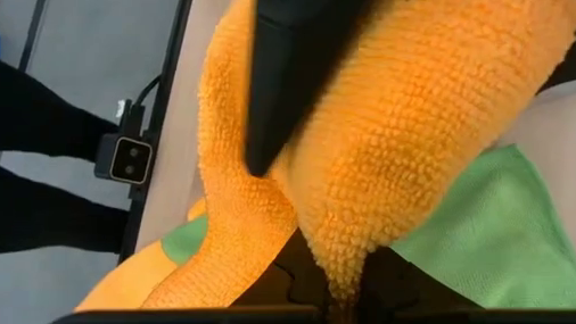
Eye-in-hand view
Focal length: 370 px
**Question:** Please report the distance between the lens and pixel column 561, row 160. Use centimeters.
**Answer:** About 26.1 cm.

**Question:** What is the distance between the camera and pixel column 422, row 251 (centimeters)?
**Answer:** About 26.0 cm.

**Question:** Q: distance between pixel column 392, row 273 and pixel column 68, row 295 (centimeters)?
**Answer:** About 183.1 cm.

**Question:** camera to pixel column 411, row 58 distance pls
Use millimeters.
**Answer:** About 74 mm.

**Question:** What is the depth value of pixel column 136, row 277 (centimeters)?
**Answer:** About 37.9 cm.

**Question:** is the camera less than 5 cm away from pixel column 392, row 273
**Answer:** No.

